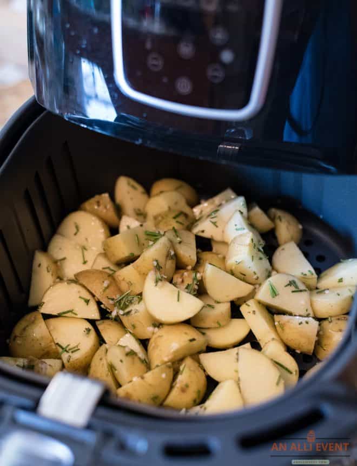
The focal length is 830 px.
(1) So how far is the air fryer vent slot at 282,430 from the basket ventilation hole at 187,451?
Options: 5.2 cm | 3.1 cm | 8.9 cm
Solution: 5.2 cm
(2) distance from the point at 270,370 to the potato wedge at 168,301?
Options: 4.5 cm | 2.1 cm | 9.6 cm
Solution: 9.6 cm
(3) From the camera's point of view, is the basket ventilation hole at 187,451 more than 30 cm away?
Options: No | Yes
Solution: Yes
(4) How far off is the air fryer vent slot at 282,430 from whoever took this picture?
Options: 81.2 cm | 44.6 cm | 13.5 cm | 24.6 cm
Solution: 44.6 cm
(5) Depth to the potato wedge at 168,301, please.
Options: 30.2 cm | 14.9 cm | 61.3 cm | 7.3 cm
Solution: 61.3 cm
